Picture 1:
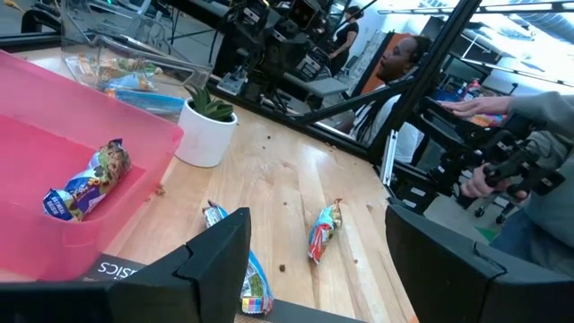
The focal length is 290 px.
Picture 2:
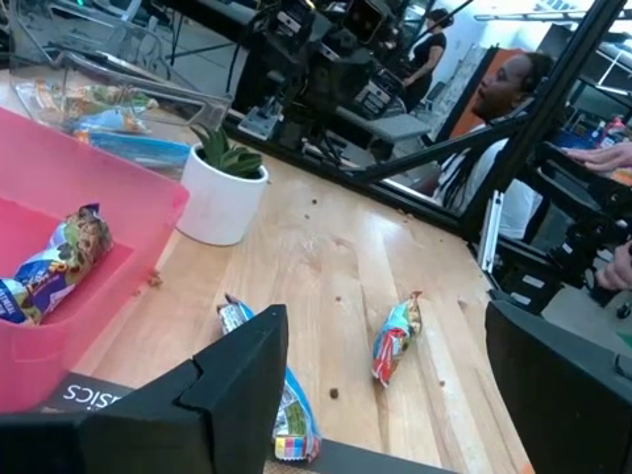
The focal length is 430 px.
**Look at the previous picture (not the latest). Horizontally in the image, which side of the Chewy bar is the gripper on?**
Right.

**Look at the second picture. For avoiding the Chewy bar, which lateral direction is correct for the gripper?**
Right.

